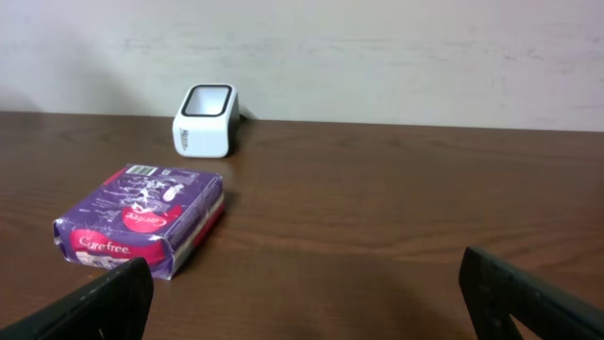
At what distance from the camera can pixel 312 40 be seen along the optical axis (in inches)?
21.02

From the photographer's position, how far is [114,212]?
28.9 cm

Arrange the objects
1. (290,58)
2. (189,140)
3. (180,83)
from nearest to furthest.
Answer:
(189,140), (290,58), (180,83)

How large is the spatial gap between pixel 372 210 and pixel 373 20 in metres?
0.327

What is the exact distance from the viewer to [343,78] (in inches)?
22.12

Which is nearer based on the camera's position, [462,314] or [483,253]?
[483,253]

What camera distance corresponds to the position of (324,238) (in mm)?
336

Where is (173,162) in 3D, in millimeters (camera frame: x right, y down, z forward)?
(-198, -9, 480)

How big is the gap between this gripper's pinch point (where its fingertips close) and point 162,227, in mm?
214

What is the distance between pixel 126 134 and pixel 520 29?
0.706 m

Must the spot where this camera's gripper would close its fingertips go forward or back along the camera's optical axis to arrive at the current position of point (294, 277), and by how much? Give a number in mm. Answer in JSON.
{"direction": "forward", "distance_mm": 197}

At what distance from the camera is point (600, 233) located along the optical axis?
336 millimetres

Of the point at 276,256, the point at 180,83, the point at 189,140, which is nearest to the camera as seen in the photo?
the point at 276,256

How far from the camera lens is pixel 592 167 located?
0.456m

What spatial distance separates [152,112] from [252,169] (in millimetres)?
321

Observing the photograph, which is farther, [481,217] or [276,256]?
[481,217]

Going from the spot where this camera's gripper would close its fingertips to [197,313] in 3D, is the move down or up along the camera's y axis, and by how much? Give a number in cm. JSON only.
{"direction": "down", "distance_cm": 8.9}

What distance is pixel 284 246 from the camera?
0.326 metres

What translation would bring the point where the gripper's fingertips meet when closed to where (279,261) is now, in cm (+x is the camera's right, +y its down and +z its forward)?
(-1.9, 5.8, 21.5)

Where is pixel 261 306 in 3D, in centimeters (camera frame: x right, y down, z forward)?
(-3.3, 12.0, 26.6)

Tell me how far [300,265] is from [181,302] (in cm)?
11.3

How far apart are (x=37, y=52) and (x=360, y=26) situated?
0.628 meters

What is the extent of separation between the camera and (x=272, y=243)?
332 millimetres

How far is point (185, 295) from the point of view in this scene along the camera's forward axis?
27.7 cm

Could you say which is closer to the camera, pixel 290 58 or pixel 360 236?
pixel 360 236

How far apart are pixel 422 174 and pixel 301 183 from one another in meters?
0.176

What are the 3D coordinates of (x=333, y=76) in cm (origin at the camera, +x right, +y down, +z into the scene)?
(6.3, -16.9, 56.3)
